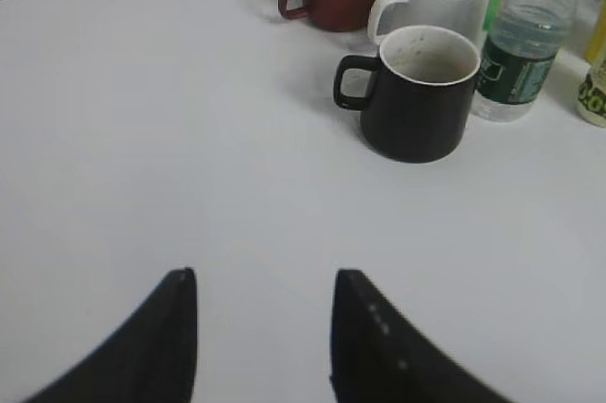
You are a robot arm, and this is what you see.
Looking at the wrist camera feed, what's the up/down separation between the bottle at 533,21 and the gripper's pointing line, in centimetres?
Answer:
up by 2.0 cm
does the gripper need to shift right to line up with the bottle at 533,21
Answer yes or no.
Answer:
yes
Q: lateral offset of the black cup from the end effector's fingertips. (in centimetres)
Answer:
right by 12.7 cm
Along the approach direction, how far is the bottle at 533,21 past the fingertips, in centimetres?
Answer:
approx. 35.6 cm
